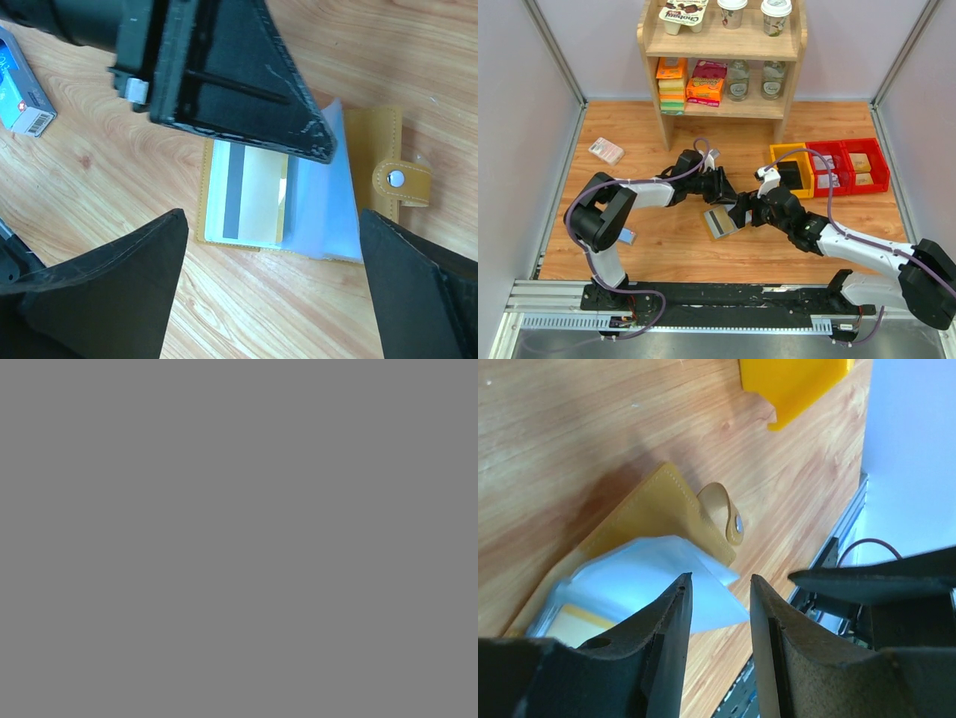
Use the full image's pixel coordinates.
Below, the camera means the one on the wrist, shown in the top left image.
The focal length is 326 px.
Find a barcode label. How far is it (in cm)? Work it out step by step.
Location: (40, 123)
Edge pixels: (30, 133), (48, 113)
Size in the image = √((48 - 30)² + (133 - 113)²) = 27 px
Real size ≈ 3.0 cm
Distance = focal length × real size / size in the image = 326 × 3.0 / 27 = 36.2 cm
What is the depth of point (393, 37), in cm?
23.4
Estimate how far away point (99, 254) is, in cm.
9.4
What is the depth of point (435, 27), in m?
0.225
